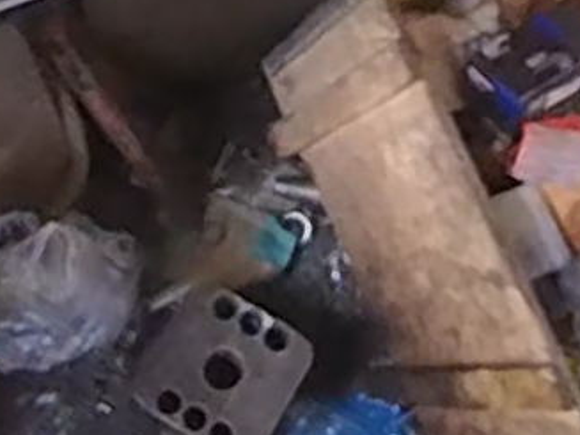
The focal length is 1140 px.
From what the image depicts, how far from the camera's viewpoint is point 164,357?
51.00 inches

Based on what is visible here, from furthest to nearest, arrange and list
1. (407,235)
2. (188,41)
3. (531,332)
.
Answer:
(188,41)
(407,235)
(531,332)

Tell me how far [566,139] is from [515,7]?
162 millimetres

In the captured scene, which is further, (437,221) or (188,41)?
(188,41)

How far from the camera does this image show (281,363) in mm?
1290

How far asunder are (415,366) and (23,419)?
0.486m

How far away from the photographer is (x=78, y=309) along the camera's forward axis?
1.390 meters

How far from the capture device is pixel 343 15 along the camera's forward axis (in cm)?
112.4

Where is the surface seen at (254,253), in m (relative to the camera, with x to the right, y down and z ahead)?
(-0.045, 0.045, 1.447)

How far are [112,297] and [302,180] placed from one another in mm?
286

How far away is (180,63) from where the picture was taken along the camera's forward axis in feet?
4.550

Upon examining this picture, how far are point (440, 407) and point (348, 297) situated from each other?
0.195 m

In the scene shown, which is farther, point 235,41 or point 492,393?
point 235,41

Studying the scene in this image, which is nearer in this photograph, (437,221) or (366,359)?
(437,221)

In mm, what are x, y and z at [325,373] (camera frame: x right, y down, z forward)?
(44, 193, 1436)

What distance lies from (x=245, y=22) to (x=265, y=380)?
0.432m

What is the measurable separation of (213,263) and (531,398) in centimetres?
50.7

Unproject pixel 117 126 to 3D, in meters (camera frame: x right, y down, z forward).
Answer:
(-0.185, -0.097, 1.219)

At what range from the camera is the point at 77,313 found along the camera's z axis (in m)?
1.392

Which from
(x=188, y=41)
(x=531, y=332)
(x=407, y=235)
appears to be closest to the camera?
(x=531, y=332)

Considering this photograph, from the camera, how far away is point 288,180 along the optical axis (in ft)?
4.840

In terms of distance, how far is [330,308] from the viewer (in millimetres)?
1436

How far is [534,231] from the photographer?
3.812 ft
